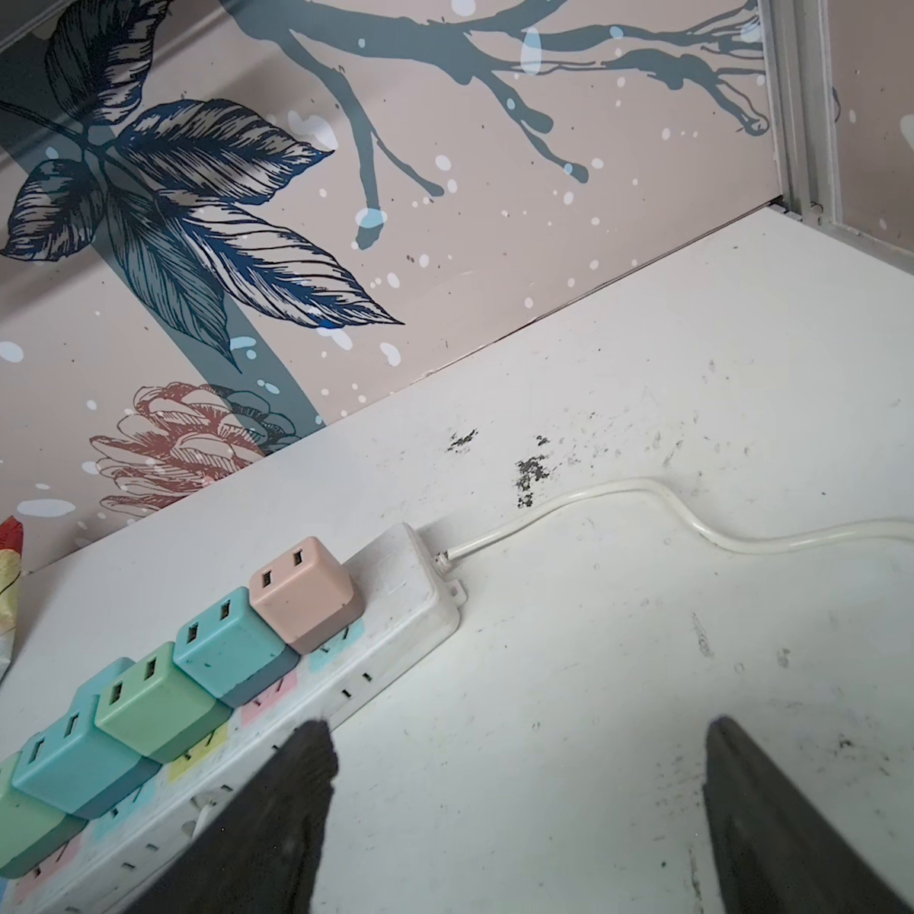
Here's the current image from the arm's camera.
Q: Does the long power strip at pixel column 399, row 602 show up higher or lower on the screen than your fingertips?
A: higher
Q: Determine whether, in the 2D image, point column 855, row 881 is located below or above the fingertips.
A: below
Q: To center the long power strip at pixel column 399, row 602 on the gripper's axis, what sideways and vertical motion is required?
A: left by 6.2 centimeters / down by 10.9 centimeters
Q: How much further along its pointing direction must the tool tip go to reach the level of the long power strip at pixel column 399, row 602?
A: 15.4 centimeters
